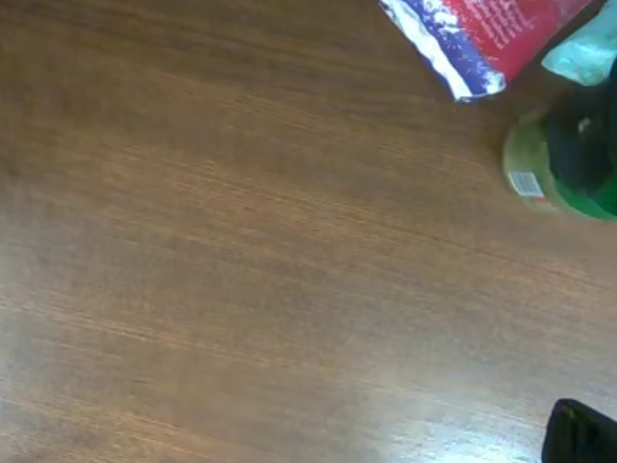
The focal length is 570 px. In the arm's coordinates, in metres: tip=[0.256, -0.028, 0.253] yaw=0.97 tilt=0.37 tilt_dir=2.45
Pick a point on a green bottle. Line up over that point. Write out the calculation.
Green bottle: at (560, 165)
Going straight down, the gripper lands at: (251, 253)
Gap right in the image ~ 0.131 m
Gap up in the image ~ 0.052 m
Image right, in the arm's axes = (cos(yaw), sin(yaw)) = (cos(0.97), sin(0.97)) = (0.565, 0.825)
Image up, in the arm's axes = (-sin(yaw), cos(yaw)) = (-0.825, 0.565)
Move = gap right * image right + gap up * image up = 0.131 * (0.565, 0.825) + 0.052 * (-0.825, 0.565) = (0.031, 0.137) m
Goal = tip + move = (0.256, -0.028) + (0.031, 0.137) = (0.287, 0.109) m
Distance to move = sqrt(0.031**2 + 0.137**2) = 0.140 m
Already lined up (within 0.02 m)? 0.140 >= 0.02, so no
